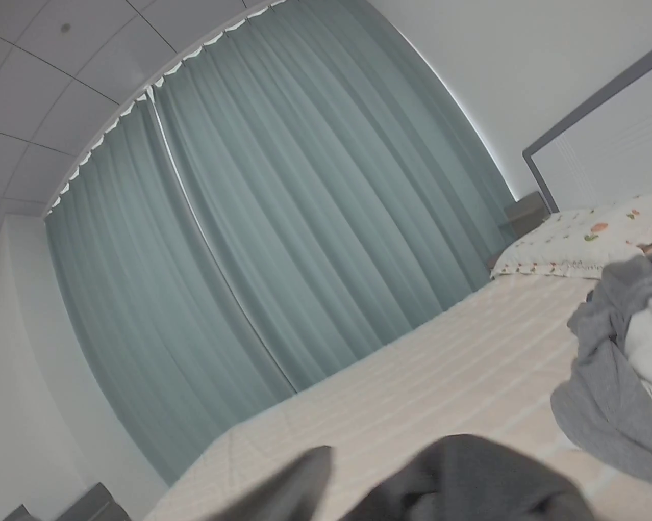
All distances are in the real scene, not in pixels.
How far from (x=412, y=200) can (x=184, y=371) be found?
5.922 ft

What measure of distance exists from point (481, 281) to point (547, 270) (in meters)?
0.744

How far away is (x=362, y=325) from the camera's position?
1426 millimetres

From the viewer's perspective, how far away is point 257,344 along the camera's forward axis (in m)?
1.526

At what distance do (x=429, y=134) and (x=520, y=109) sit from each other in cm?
57.7

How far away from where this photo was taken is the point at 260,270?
155.4 cm

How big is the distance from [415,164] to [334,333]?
3.482ft

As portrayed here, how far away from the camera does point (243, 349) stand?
1548 mm

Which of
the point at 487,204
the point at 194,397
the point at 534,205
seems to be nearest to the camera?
the point at 534,205

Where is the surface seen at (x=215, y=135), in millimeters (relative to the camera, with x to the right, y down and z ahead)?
(-734, -809, 1668)

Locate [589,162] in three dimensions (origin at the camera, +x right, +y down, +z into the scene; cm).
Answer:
(90.4, -41.4, 64.4)

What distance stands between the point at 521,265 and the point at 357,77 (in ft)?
4.825

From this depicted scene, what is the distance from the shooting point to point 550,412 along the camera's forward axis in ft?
0.723

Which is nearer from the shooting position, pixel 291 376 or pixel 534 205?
pixel 534 205

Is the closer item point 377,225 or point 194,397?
point 377,225

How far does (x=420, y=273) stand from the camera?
4.543 ft

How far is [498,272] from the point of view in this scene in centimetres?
97.4

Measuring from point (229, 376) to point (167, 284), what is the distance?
0.722 meters

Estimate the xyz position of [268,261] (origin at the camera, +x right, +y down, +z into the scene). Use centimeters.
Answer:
(-33.2, 0.3, 154.8)

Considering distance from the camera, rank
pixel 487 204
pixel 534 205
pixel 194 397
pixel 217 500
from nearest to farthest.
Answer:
pixel 217 500 → pixel 534 205 → pixel 487 204 → pixel 194 397

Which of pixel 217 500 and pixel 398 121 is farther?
pixel 398 121

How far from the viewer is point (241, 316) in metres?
1.557

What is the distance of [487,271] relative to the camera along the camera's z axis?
4.423 ft
